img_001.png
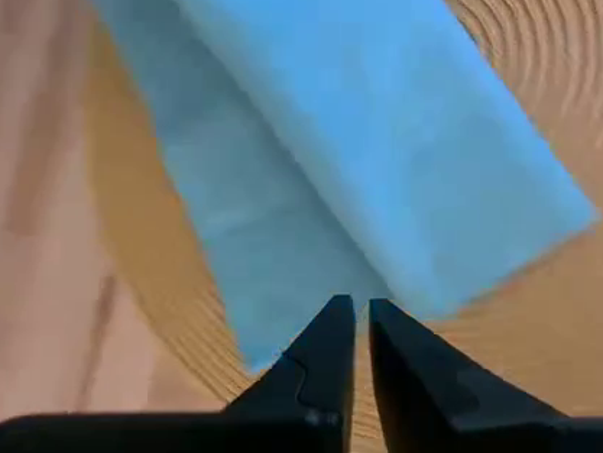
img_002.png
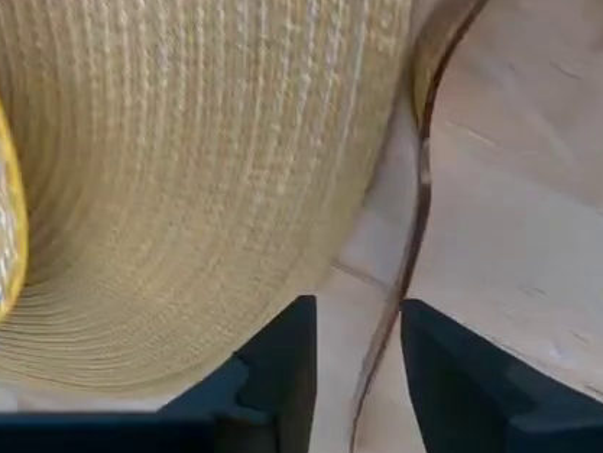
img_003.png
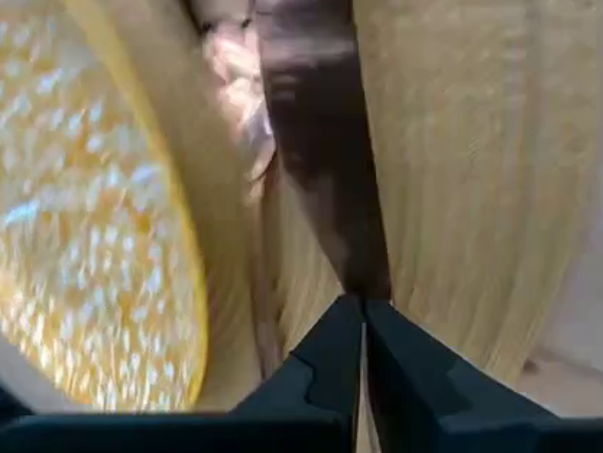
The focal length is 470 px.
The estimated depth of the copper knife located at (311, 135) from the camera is 4 inches.
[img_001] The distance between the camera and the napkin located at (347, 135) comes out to 8 inches.
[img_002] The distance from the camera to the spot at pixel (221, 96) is 4 inches.
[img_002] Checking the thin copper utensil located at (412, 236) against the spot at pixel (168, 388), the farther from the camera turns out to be the spot at pixel (168, 388).
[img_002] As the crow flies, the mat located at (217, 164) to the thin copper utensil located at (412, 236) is 2 inches.
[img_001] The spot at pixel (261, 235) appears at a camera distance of 9 inches.
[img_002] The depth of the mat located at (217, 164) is 5 inches.
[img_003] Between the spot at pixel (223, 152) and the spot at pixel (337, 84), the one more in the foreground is the spot at pixel (337, 84).
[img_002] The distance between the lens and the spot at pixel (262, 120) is 4 inches.
